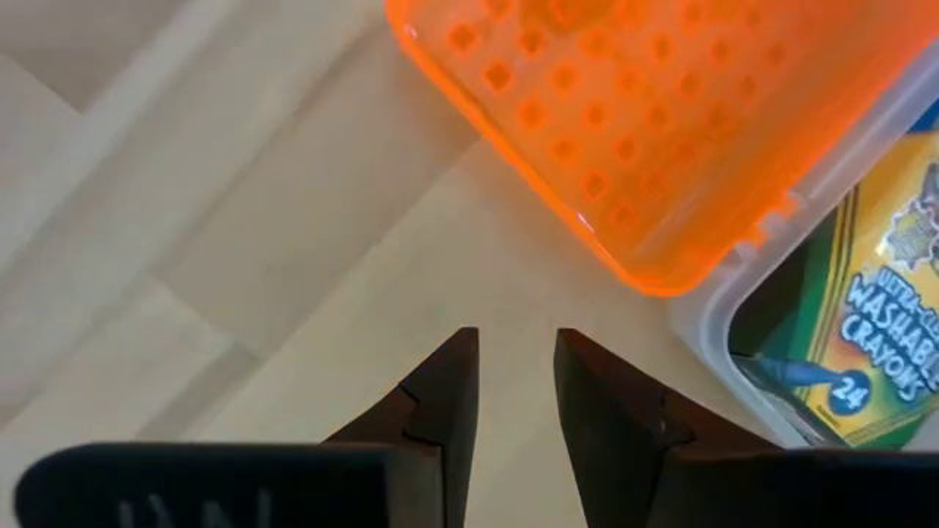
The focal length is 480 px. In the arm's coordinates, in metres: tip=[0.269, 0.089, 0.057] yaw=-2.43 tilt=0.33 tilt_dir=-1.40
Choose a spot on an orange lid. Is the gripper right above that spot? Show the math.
Orange lid: at (663, 107)
Spot straight below the gripper: (469, 307)
Offset right in the picture: about 0.073 m
Offset up in the picture: about 0.076 m
Picture right, in the arm's axes = (cos(yaw), sin(yaw)) = (cos(-2.43), sin(-2.43)) = (-0.757, -0.653)
Picture up, in the arm's axes = (-sin(yaw), cos(yaw)) = (0.653, -0.757)
Move = offset right * picture right + offset up * picture up = 0.073 * (-0.757, -0.653) + 0.076 * (0.653, -0.757) = (-0.006, -0.105) m
Target = tip + move = (0.269, 0.089) + (-0.006, -0.105) = (0.263, -0.016) m
Length of the move = sqrt((-0.006)^2 + (-0.105)^2) = 0.105 m
Lined up (within 0.02 m)? 0.105 >= 0.02, so no
